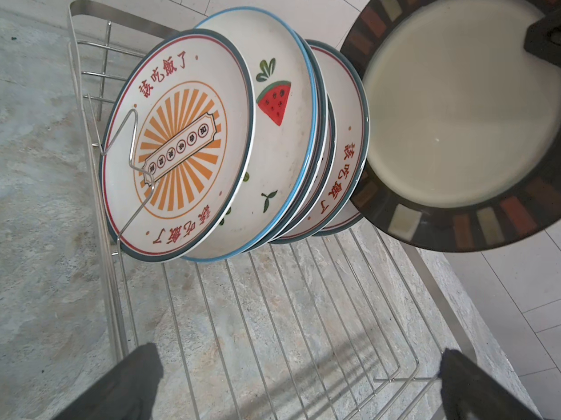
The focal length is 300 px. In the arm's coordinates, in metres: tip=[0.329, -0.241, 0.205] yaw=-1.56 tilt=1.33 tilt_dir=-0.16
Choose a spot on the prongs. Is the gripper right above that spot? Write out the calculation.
Prongs: at (133, 139)
Where the gripper would land: below the picture
Offset right in the picture ~ -0.093 m
Offset up in the picture ~ 0.200 m
Picture right, in the arm's axes = (cos(yaw), sin(yaw)) = (cos(-1.56), sin(-1.56)) = (0.011, -1.000)
Picture up, in the arm's axes = (-sin(yaw), cos(yaw)) = (1.000, 0.011)
Move = offset right * picture right + offset up * picture up = -0.093 * (0.011, -1.000) + 0.200 * (1.000, 0.011) = (0.199, 0.095) m
Goal = tip + move = (0.329, -0.241) + (0.199, 0.095) = (0.528, -0.146) m
Length of the move = sqrt(0.199**2 + 0.095**2) = 0.221 m
Lined up (within 0.02 m)? 0.221 >= 0.02, so no
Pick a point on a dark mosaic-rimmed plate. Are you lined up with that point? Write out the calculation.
Dark mosaic-rimmed plate: at (463, 109)
Where the gripper would land: below the picture
Offset right in the picture ~ 0.128 m
Offset up in the picture ~ 0.185 m
Picture right, in the arm's axes = (cos(yaw), sin(yaw)) = (cos(-1.56), sin(-1.56)) = (0.011, -1.000)
Picture up, in the arm's axes = (-sin(yaw), cos(yaw)) = (1.000, 0.011)
Move = offset right * picture right + offset up * picture up = 0.128 * (0.011, -1.000) + 0.185 * (1.000, 0.011) = (0.186, -0.126) m
Goal = tip + move = (0.329, -0.241) + (0.186, -0.126) = (0.515, -0.367) m
Length of the move = sqrt(0.186**2 + (-0.126)**2) = 0.225 m
Lined up (within 0.02 m)? 0.225 >= 0.02, so no
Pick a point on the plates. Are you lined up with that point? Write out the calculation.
Plates: at (182, 145)
Where the gripper would land: below the picture
Offset right in the picture ~ -0.053 m
Offset up in the picture ~ 0.173 m
Picture right, in the arm's axes = (cos(yaw), sin(yaw)) = (cos(-1.56), sin(-1.56)) = (0.011, -1.000)
Picture up, in the arm's axes = (-sin(yaw), cos(yaw)) = (1.000, 0.011)
Move = offset right * picture right + offset up * picture up = -0.053 * (0.011, -1.000) + 0.173 * (1.000, 0.011) = (0.172, 0.055) m
Goal = tip + move = (0.329, -0.241) + (0.172, 0.055) = (0.501, -0.186) m
Length of the move = sqrt(0.172**2 + 0.055**2) = 0.181 m
Lined up (within 0.02 m)? 0.181 >= 0.02, so no
